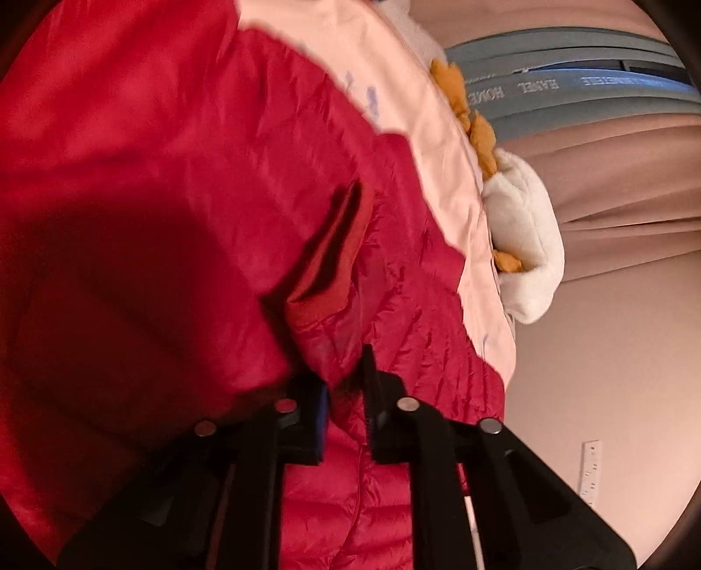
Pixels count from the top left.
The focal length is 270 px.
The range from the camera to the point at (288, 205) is twelve centimetres.
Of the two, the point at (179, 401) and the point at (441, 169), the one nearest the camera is the point at (179, 401).
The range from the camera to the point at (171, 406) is seven centimetres.
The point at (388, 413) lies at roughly eight centimetres from the camera.
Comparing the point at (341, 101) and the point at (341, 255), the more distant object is the point at (341, 101).
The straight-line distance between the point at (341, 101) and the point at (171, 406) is twenty centimetres.
